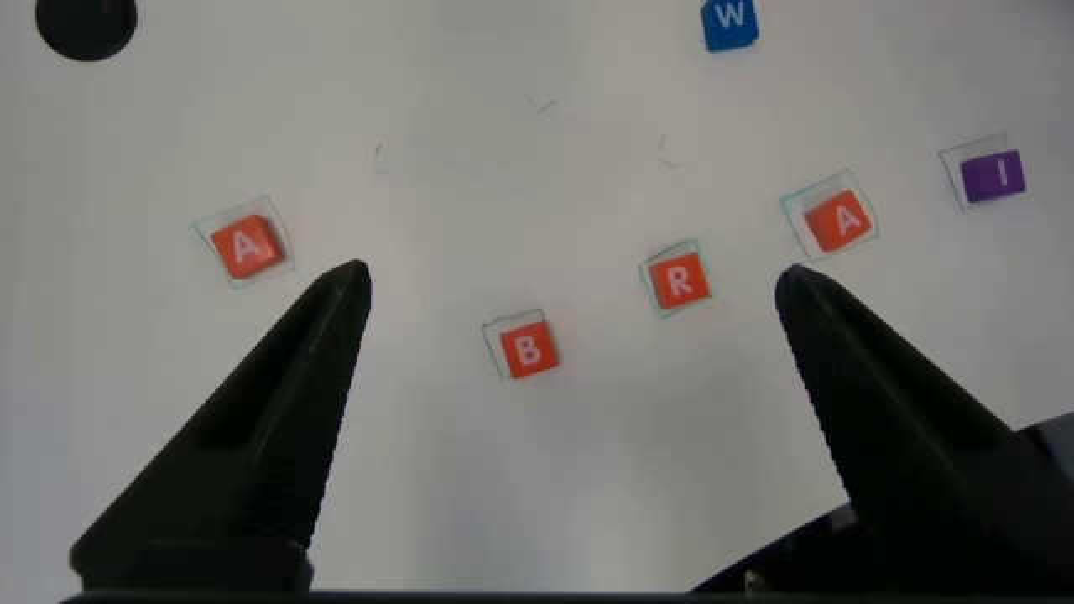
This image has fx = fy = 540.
true width of the block seen at (244, 242) = 3.3 cm.
